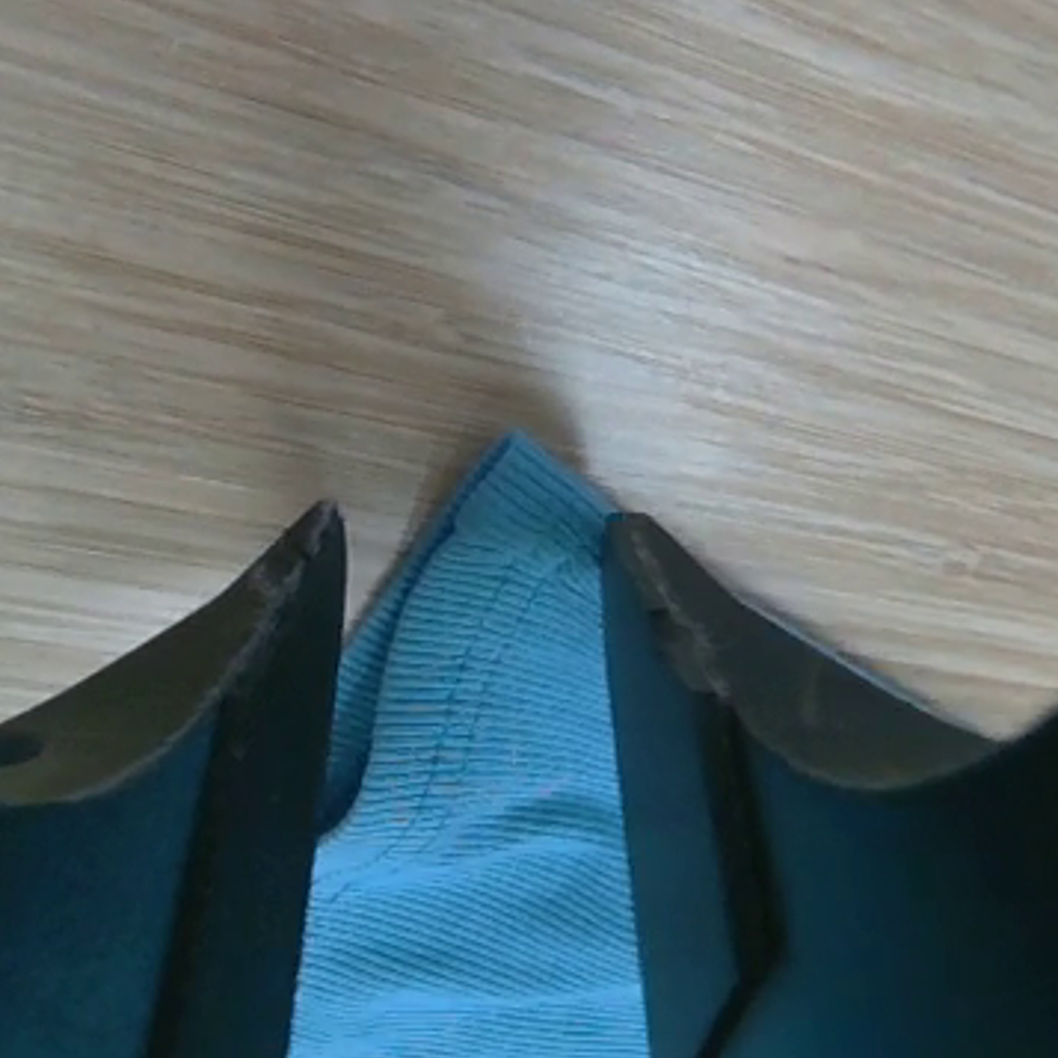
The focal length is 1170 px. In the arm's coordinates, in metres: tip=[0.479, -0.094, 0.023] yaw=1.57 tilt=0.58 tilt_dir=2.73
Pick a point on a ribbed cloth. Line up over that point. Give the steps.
Ribbed cloth: pixel (466, 926)
Where the gripper would land: (471, 511)
Offset right in the picture ≈ -0.001 m
Offset up in the picture ≈ -0.071 m
Picture right, in the arm's axes = (cos(yaw), sin(yaw)) = (cos(1.57), sin(1.57)) = (0.001, 1.000)
Picture up, in the arm's axes = (-sin(yaw), cos(yaw)) = (-1.000, 0.001)
Move = offset right × picture right + offset up × picture up = -0.001 × (0.001, 1.000) + (-0.071) × (-1.000, 0.001) = (0.071, -0.001) m
New position = tip + move = (0.479, -0.094) + (0.071, -0.001) = (0.550, -0.095) m
Length of the move = √(0.071² + (-0.001)²) = 0.071 m
Lined up to begin with (within 0.02 m)? 0.071 ≥ 0.02, so no
